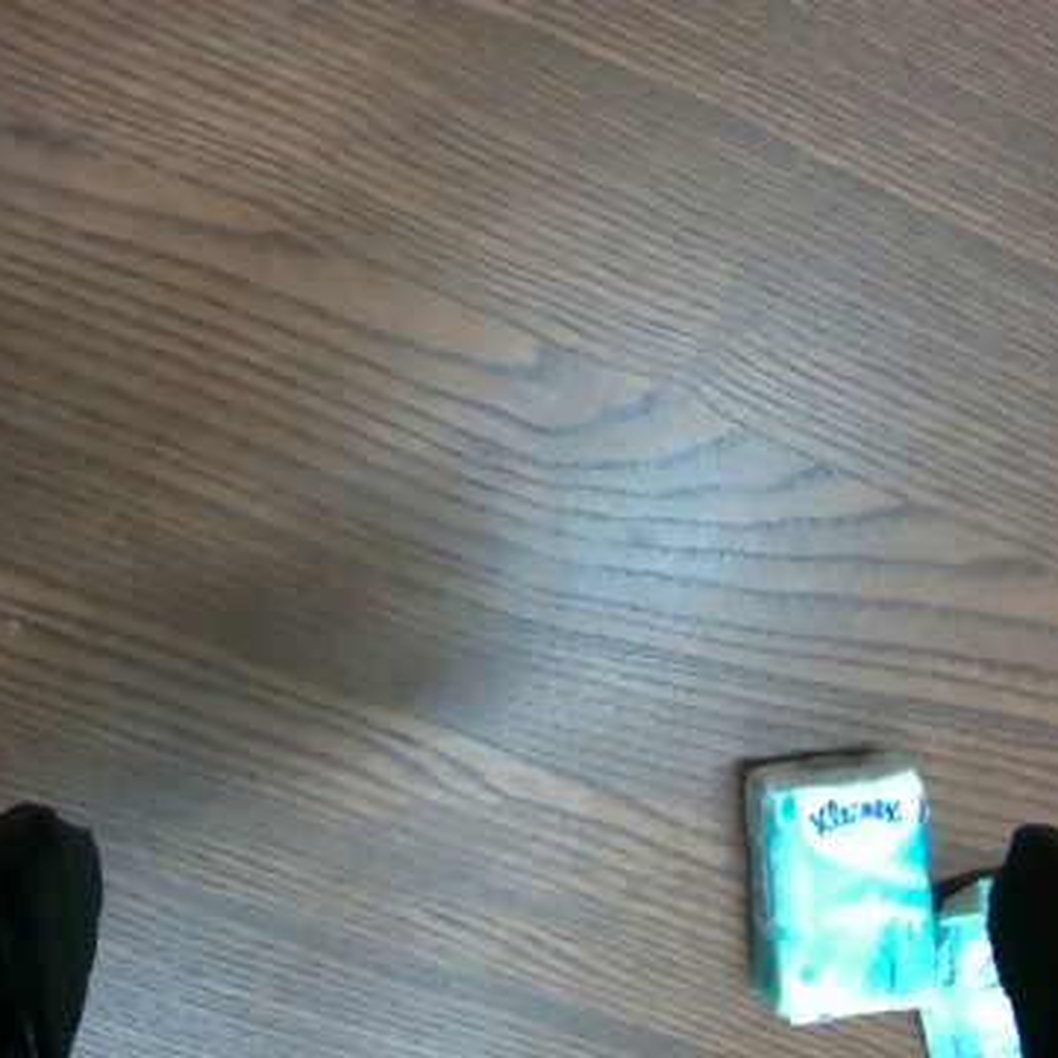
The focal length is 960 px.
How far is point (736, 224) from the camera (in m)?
0.299
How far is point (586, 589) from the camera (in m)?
0.299
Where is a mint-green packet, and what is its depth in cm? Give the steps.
Location: (836, 806)
Opposite edges: (754, 894), (930, 883)
Size in the image = sqrt((930 - 754)^2 + (894 - 883)^2) = 176 px
Real size: about 5.2 cm
Distance = focal length * real size / size in the image = 960 * 5.2 / 176 = 28.4 cm
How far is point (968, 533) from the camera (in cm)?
31.6
